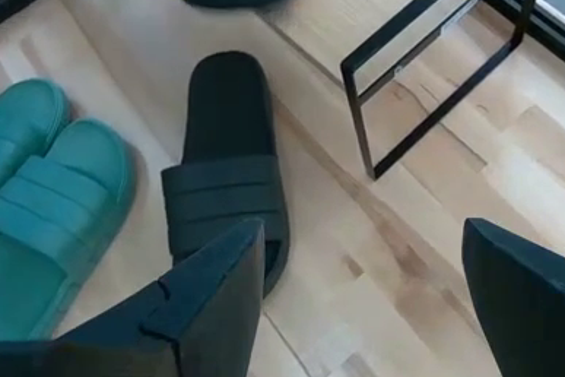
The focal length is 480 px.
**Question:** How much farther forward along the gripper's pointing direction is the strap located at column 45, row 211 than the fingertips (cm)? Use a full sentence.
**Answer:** The approach-axis offset between the TCP and the strap located at column 45, row 211 is 27.0 centimeters.

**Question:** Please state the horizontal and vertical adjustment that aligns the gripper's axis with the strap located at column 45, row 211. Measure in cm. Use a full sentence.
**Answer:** Aligning the claw with the strap located at column 45, row 211 in gripper coordinates takes 25.6 centimeters to the left and 12.8 centimeters down.

